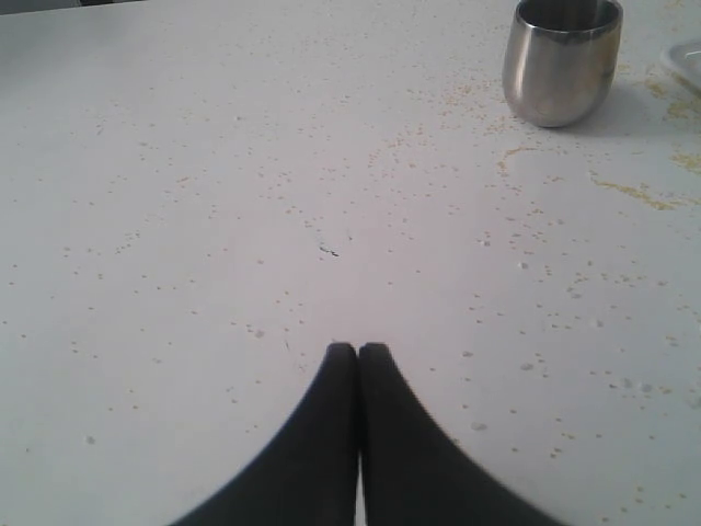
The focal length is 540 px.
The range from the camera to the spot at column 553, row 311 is 0.283 m.
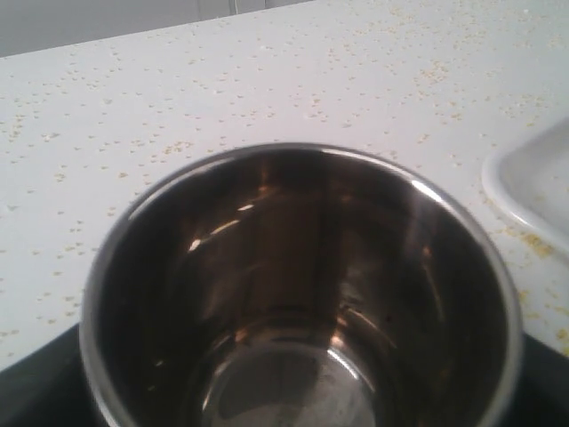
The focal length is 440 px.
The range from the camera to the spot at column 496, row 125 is 0.229 m.
